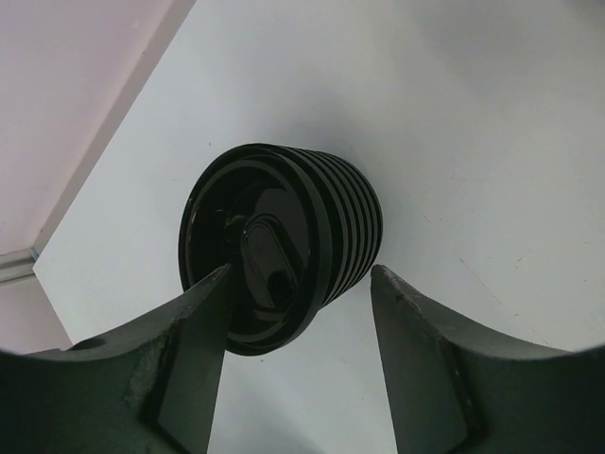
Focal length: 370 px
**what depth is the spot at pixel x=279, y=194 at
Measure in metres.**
Looks like 0.169 m.

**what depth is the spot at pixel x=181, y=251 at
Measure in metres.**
Looks like 0.185 m.

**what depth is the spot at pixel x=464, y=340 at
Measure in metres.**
Looks like 0.075 m.

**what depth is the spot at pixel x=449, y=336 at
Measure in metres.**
Looks like 0.078 m.

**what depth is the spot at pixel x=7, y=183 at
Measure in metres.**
Looks like 0.351 m.

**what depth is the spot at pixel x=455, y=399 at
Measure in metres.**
Looks like 0.068 m.

